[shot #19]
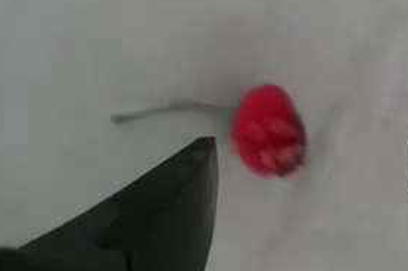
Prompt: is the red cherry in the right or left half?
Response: right

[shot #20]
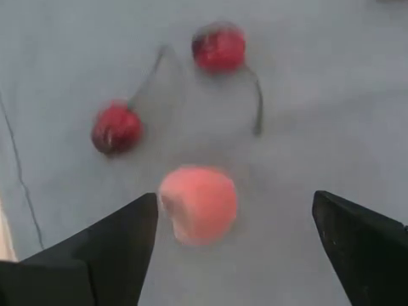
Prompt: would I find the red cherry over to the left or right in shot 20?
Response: left

